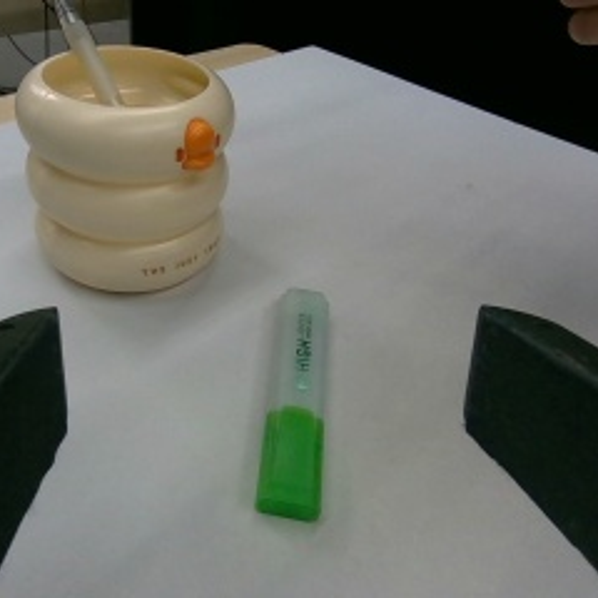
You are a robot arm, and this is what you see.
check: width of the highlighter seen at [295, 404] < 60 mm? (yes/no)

yes

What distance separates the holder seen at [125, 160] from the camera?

roughly 230 mm

